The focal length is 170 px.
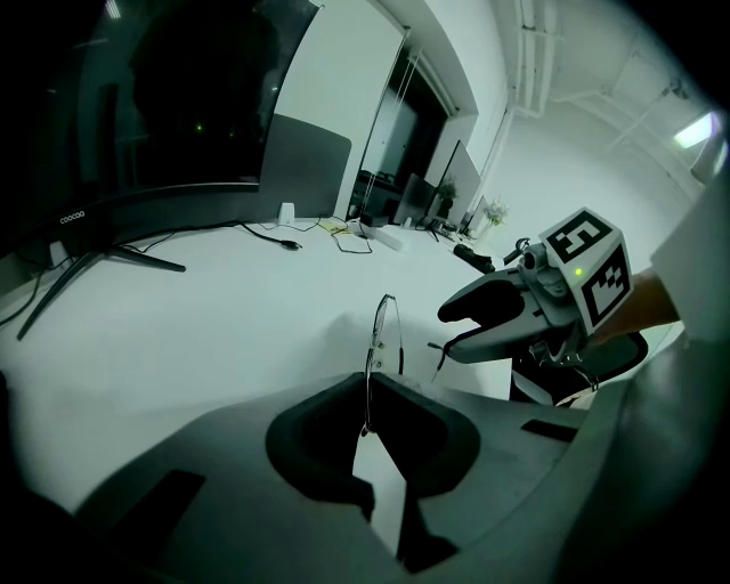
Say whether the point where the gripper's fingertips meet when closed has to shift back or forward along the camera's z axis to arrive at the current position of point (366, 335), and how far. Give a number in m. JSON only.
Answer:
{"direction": "forward", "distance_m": 0.112}

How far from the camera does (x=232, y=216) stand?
0.320m

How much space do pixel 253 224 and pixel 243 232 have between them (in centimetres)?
5.4

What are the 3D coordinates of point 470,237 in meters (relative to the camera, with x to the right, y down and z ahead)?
(1.185, -0.604, 1.732)

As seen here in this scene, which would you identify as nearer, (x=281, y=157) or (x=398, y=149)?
(x=281, y=157)

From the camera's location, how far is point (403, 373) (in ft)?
0.623

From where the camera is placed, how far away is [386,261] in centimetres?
42.7

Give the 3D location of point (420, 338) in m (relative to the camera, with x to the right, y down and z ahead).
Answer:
(0.081, 0.071, 0.246)

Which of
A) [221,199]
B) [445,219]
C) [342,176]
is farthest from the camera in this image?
[445,219]

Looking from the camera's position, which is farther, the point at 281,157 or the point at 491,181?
the point at 491,181

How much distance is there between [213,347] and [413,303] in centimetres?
30.3

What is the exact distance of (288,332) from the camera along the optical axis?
18.9 centimetres

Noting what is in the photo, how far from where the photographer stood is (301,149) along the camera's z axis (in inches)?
12.83

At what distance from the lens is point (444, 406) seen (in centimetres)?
5.9

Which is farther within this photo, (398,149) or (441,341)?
(398,149)

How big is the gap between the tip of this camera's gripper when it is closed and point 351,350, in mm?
92

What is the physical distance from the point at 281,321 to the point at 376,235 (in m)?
0.431

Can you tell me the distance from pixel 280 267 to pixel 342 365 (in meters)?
0.199

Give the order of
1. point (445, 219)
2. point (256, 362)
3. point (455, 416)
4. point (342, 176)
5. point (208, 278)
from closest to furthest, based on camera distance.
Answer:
1. point (455, 416)
2. point (256, 362)
3. point (208, 278)
4. point (342, 176)
5. point (445, 219)

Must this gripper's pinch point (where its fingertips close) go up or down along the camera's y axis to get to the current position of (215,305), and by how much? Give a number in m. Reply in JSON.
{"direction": "up", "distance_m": 0.036}

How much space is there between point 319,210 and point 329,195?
53 millimetres

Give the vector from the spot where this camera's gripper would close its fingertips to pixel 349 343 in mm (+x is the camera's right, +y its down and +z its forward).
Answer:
(-28, 11, 94)

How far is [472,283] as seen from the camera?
20.9 cm

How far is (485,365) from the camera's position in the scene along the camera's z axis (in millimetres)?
233

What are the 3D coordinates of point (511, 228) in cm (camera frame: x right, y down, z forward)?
(212.2, -91.1, 199.0)

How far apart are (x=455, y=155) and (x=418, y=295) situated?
72.6cm

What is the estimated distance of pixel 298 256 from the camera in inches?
12.74
